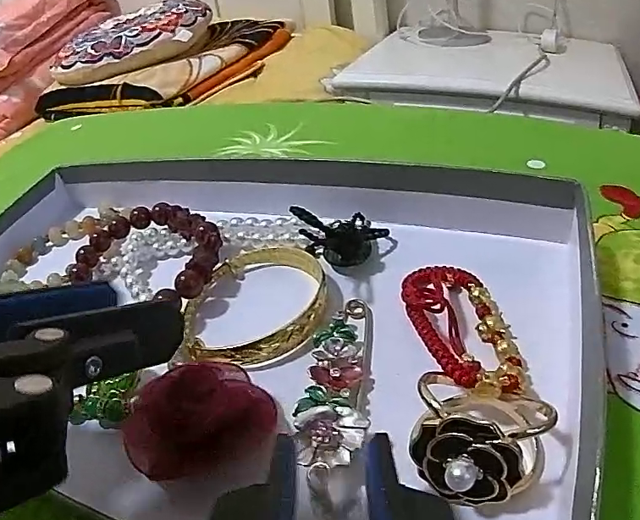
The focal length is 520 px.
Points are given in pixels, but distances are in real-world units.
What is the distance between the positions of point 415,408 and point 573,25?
114.2 centimetres

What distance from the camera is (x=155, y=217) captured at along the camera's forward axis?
0.812ft

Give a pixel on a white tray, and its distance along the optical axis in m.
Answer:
(583, 358), 0.140 m

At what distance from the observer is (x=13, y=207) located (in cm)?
26.6

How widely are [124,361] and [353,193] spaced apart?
138 mm

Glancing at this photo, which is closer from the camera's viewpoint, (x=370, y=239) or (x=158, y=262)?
(x=370, y=239)

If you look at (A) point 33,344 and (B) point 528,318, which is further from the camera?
(B) point 528,318

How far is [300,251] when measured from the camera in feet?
0.698

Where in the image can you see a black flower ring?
(465, 456)

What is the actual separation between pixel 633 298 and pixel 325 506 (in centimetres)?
14.3

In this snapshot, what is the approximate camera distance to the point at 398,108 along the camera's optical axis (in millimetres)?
347

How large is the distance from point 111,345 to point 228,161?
148 mm

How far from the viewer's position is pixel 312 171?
0.771ft

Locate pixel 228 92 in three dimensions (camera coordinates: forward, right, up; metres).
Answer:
(0.955, -0.172, 0.322)

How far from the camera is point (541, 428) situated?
0.393 ft

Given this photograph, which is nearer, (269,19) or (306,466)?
(306,466)

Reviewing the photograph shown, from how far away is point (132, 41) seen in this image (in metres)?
0.940

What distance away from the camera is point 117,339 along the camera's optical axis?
12.1 cm

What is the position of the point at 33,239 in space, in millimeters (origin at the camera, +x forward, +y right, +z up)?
(275, -168, 16)
